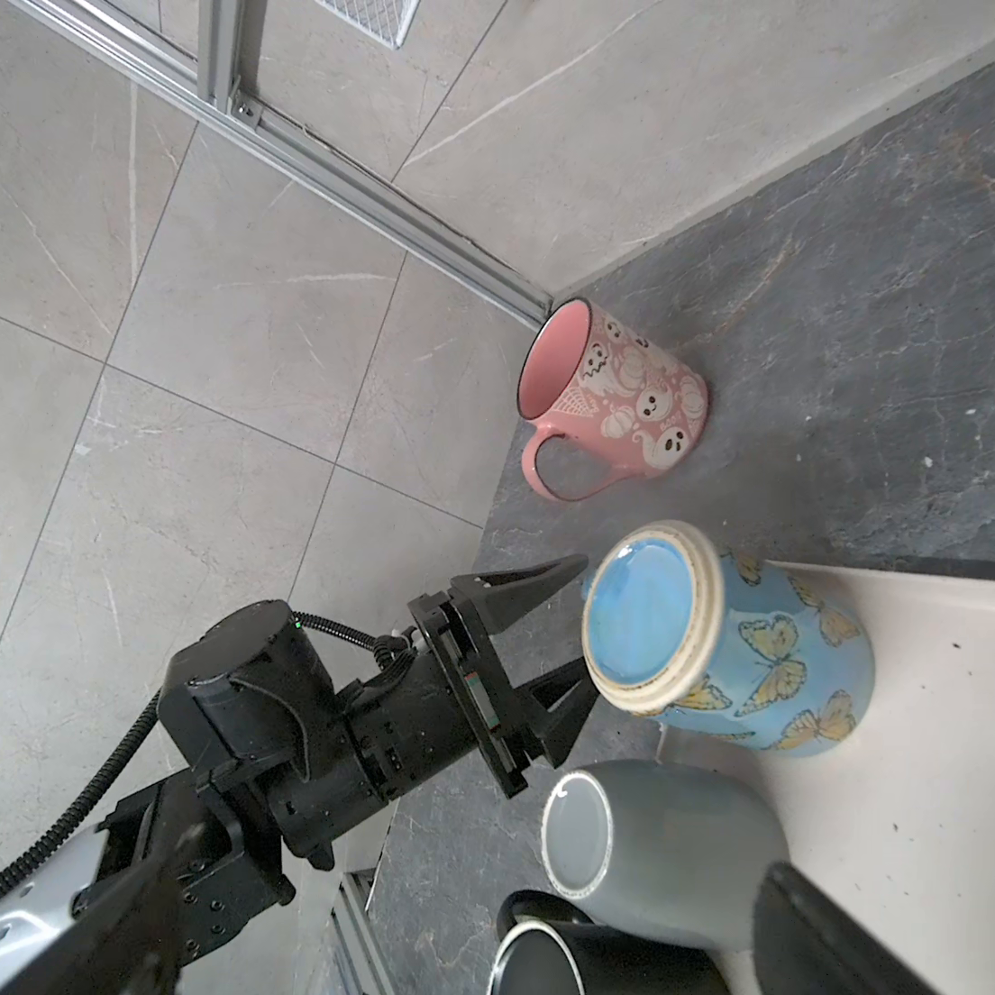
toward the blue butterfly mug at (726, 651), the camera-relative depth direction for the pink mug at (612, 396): closer
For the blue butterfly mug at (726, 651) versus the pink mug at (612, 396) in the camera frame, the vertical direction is down.
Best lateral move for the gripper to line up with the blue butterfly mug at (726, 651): right.
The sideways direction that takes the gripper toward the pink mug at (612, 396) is right.
